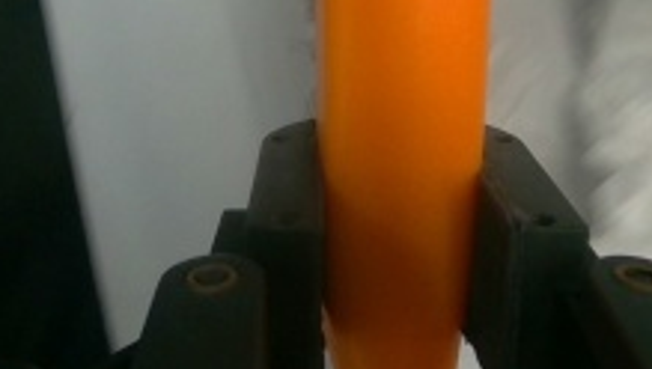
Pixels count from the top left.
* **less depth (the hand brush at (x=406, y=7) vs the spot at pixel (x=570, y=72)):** The hand brush at (x=406, y=7).
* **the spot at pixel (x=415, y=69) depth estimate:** 81 mm.
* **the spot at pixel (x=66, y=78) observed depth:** 211 mm.
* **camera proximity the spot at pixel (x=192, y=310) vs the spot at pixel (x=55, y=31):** The spot at pixel (x=192, y=310).
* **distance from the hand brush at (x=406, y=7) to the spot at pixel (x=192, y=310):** 43 mm.
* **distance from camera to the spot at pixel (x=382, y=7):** 79 mm.
